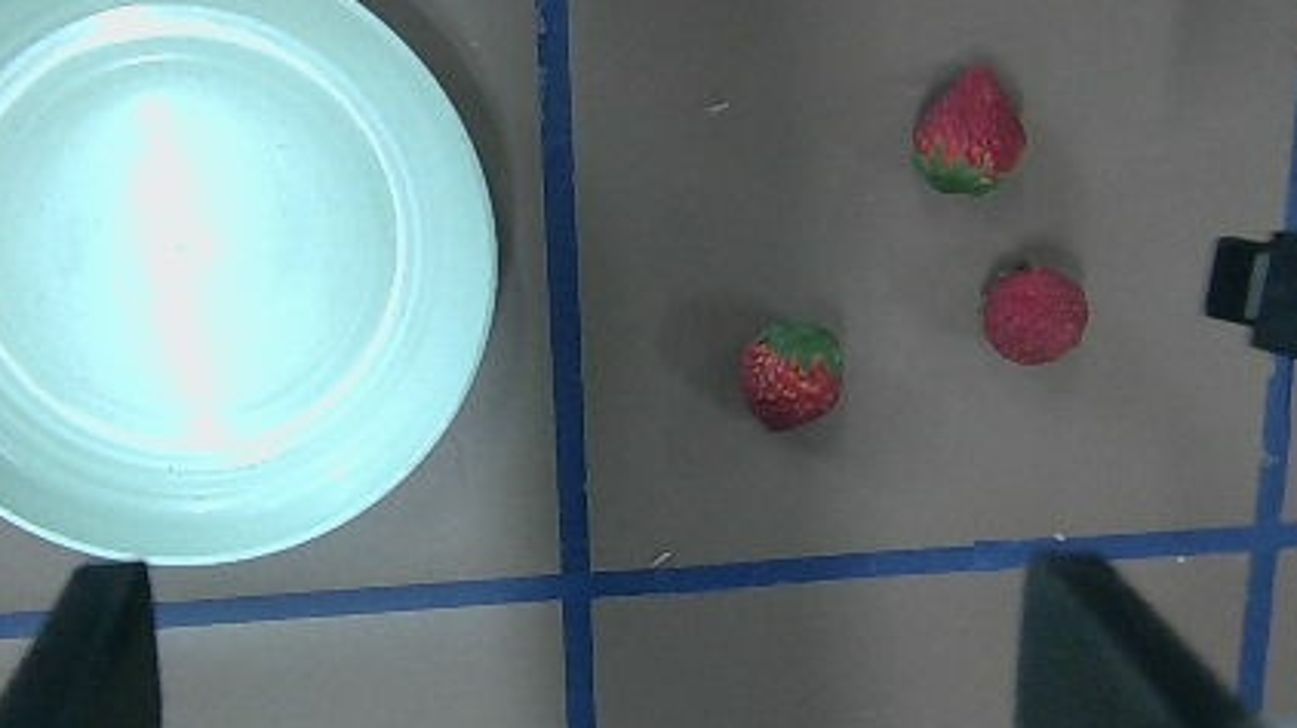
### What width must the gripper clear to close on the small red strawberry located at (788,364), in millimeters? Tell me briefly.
About 30 millimetres across.

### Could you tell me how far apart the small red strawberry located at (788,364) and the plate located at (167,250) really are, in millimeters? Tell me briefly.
Close to 197 millimetres.

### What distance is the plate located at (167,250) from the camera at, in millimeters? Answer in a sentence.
It's roughly 450 millimetres from the lens.

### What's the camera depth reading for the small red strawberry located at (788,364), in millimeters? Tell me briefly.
Somewhere near 448 millimetres.

